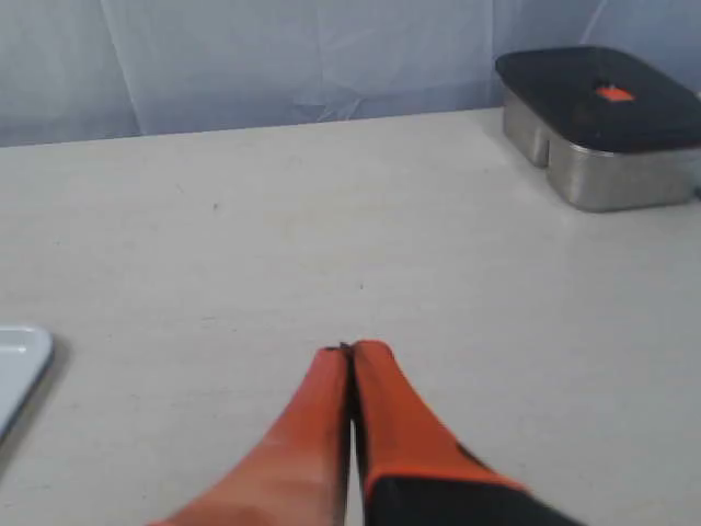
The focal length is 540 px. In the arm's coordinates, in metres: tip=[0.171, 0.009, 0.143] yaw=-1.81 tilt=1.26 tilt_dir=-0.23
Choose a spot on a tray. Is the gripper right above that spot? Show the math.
Tray: at (16, 363)
Going straight down, the gripper lands: below the picture
Gap right in the picture ≈ -0.224 m
Gap up in the picture ≈ 0.162 m
Picture right, in the arm's axes = (cos(yaw), sin(yaw)) = (cos(-1.81), sin(-1.81)) = (-0.237, -0.972)
Picture up, in the arm's axes = (-sin(yaw), cos(yaw)) = (0.972, -0.237)
Move = gap right * picture right + gap up * picture up = -0.224 * (-0.237, -0.972) + 0.162 * (0.972, -0.237) = (0.211, 0.179) m
Goal = tip + move = (0.171, 0.009) + (0.211, 0.179) = (0.382, 0.188) m
Distance to move = sqrt(0.211^2 + 0.179^2) = 0.277 m
Lined up (within 0.02 m)? 0.277 >= 0.02, so no
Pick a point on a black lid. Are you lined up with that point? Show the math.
Black lid: at (602, 121)
Going straight down, the gripper lands: below the picture
Gap right in the picture ≈ 0.217 m
Gap up in the picture ≈ 0.360 m
Picture right, in the arm's axes = (cos(yaw), sin(yaw)) = (cos(-1.81), sin(-1.81)) = (-0.237, -0.972)
Picture up, in the arm's axes = (-sin(yaw), cos(yaw)) = (0.972, -0.237)
Move = gap right * picture right + gap up * picture up = 0.217 * (-0.237, -0.972) + 0.360 * (0.972, -0.237) = (0.298, -0.296) m
Goal = tip + move = (0.171, 0.009) + (0.298, -0.296) = (0.469, -0.287) m
Distance to move = sqrt(0.298^2 + (-0.296)^2) = 0.420 m
Lined up (within 0.02 m)? 0.420 >= 0.02, so no
